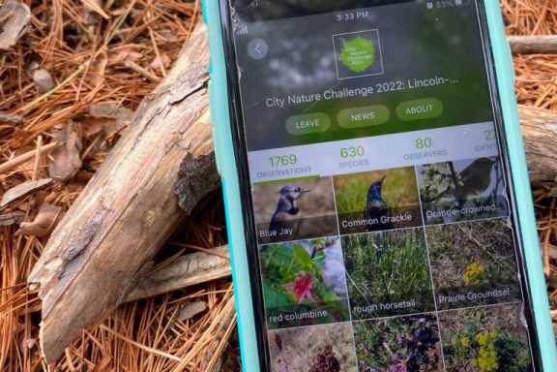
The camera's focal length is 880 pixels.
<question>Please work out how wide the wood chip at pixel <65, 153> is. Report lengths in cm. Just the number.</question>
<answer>0.7</answer>
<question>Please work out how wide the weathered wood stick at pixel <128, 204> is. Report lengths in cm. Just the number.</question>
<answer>2.3</answer>
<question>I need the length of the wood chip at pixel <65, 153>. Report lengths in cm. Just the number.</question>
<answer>1.6</answer>
